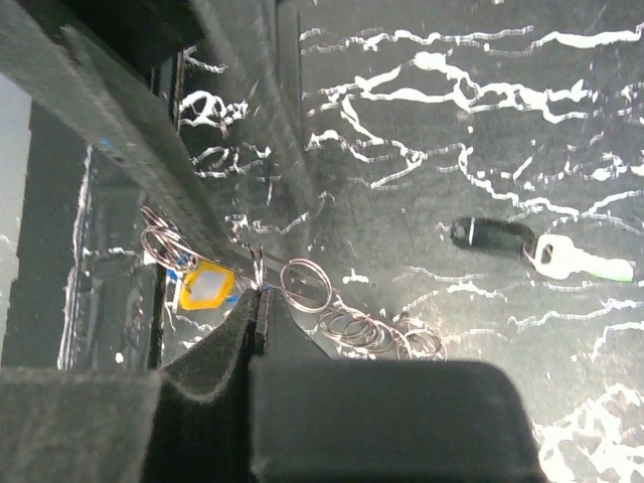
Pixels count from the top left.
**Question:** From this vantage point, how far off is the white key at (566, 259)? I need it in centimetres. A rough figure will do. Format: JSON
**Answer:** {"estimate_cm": 27}

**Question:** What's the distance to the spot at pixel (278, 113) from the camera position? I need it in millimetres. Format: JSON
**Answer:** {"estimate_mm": 114}

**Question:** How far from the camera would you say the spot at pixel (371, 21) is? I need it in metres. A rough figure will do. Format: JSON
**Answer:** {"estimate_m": 0.32}

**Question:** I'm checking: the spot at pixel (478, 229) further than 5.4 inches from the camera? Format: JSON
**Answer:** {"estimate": true}

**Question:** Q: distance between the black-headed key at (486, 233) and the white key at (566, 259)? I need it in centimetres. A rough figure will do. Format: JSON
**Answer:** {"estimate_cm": 5}

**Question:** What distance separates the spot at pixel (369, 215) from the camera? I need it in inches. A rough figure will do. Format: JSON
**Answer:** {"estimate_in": 12}

